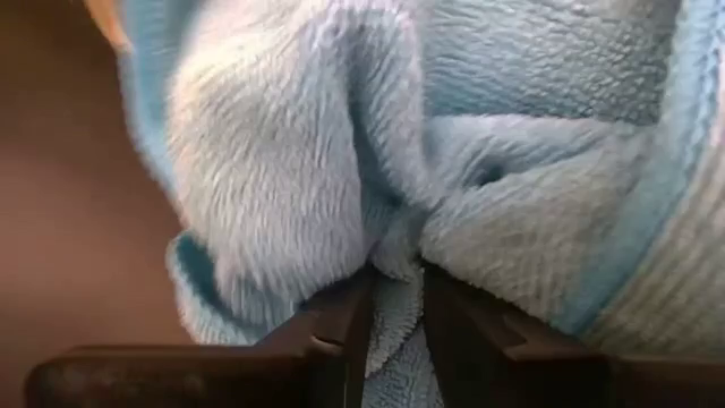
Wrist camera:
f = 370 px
Query: Farther one, the teal towel at pixel (341, 149) or pixel (15, 154)?
Result: Pixel (15, 154) is the farther one.
Query: what is the distance from camera to pixel (112, 337) minus the distance to pixel (356, 317)
In cm, please. No need to be exact.
Result: My estimate is 14 cm.
Query: Let me know the depth of pixel (449, 71). In cm, please. No need to be exact.
Result: Depth: 8 cm.
